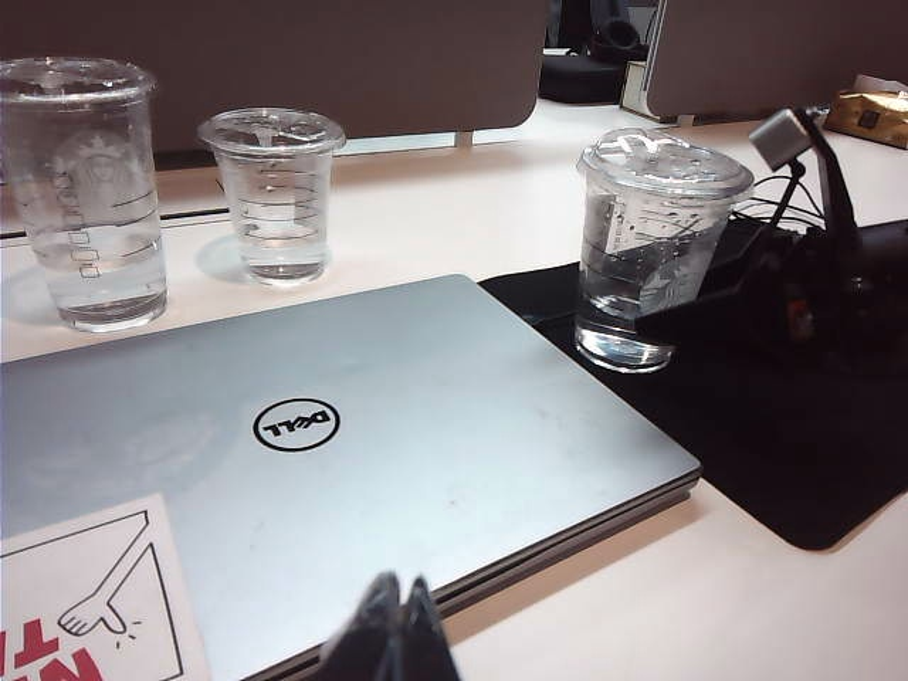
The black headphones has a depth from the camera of 113 cm.
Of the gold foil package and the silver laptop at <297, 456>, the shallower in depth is the silver laptop.
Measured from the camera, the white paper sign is 23 cm away.
